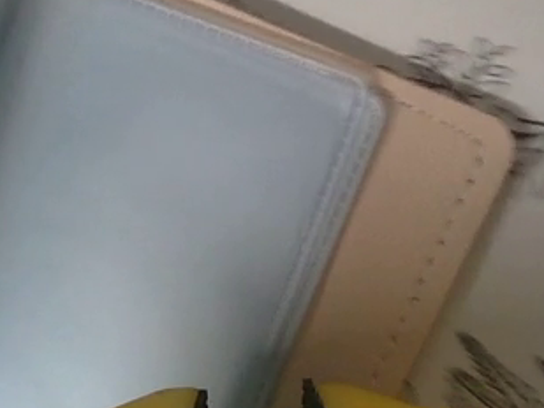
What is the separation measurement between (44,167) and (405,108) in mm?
69

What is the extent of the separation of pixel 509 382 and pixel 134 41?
0.080 metres

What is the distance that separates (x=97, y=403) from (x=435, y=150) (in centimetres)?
7.8

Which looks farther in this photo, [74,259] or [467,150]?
[74,259]

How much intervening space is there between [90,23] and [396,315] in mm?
73

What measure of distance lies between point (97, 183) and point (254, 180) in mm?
32

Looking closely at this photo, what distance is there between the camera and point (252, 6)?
0.339 ft

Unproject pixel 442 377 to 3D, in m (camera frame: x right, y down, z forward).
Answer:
(0.023, 0.024, 0.097)

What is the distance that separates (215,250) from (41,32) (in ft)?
0.181

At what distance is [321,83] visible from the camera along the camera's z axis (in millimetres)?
101

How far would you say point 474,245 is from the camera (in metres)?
0.094

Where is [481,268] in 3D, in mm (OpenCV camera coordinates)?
(28, 9, 94)

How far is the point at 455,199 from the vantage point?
9.5cm

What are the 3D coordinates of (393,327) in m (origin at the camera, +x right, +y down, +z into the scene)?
(0.017, 0.017, 0.098)

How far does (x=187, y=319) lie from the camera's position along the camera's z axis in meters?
0.116

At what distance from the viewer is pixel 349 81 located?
9.8cm

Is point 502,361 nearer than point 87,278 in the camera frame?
Yes

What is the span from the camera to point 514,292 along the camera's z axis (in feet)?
0.305

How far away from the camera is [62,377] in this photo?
12.9 centimetres

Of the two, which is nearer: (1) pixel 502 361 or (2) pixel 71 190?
(1) pixel 502 361

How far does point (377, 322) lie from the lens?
9.9 cm
